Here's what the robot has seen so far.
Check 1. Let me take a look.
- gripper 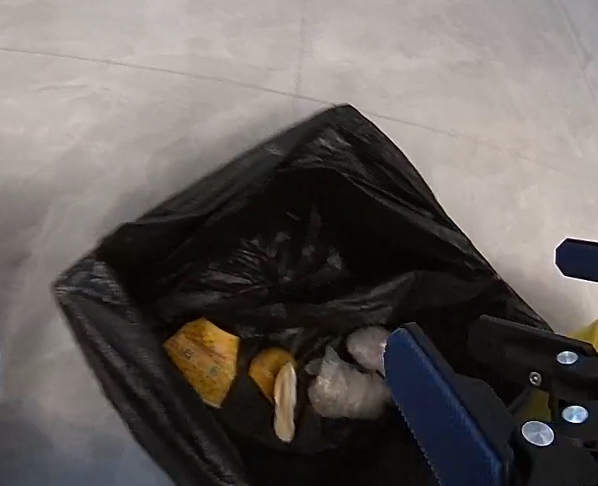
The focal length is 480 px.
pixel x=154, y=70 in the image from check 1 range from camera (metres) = 0.69
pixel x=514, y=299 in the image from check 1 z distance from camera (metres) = 0.40
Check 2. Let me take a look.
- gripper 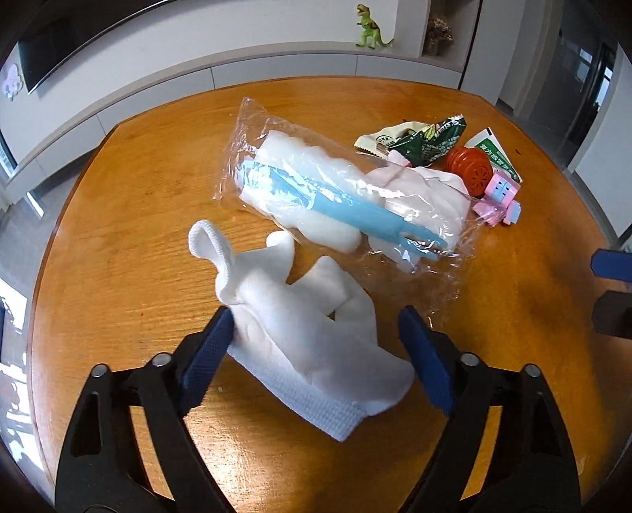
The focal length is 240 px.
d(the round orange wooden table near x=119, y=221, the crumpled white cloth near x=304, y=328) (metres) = 0.19
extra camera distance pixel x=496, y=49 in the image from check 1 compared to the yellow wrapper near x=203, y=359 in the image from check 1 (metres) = 0.42
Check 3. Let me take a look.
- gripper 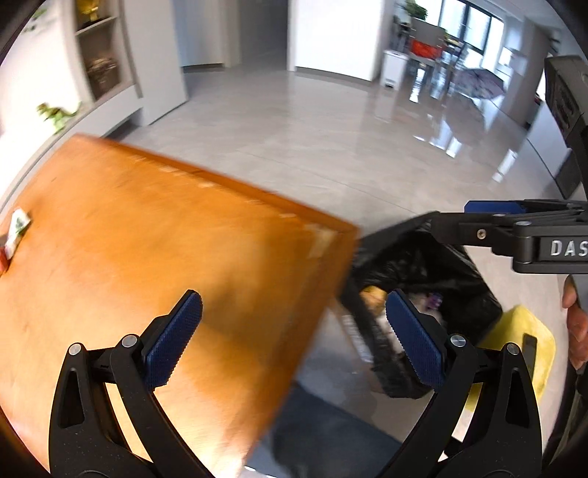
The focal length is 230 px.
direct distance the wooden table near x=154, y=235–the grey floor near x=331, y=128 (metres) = 1.12
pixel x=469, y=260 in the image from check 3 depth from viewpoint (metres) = 0.40
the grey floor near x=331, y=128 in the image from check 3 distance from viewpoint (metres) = 1.08
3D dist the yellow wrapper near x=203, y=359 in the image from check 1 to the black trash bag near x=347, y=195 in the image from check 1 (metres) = 0.21
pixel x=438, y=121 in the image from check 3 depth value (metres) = 1.27
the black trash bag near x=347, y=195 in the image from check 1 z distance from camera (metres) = 0.45
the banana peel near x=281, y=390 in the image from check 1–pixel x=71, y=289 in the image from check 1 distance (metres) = 0.25
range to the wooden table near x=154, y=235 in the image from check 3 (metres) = 0.17
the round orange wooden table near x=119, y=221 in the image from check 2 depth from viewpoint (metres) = 0.16
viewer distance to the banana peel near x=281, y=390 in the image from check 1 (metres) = 0.48
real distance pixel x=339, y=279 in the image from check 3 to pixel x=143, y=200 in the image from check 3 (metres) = 0.21
